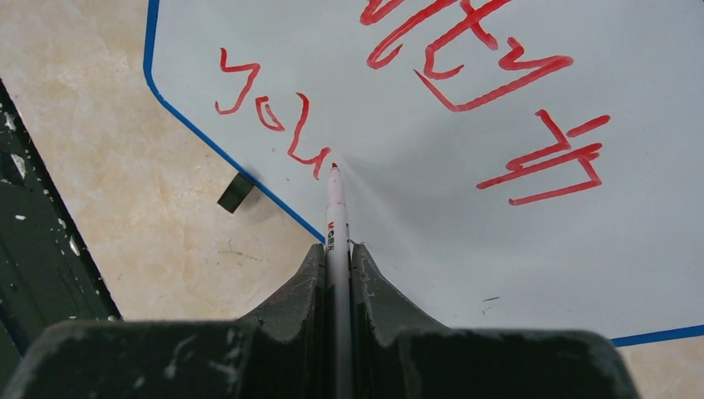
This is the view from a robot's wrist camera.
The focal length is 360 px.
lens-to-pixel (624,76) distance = 11.5 cm
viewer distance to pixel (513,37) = 12.1 cm
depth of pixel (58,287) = 25.1 cm
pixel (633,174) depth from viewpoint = 13.1 cm
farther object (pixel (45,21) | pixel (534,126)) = pixel (45,21)
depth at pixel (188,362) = 3.1 cm
